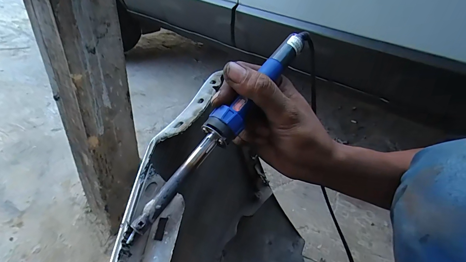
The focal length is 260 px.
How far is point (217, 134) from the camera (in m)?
0.206
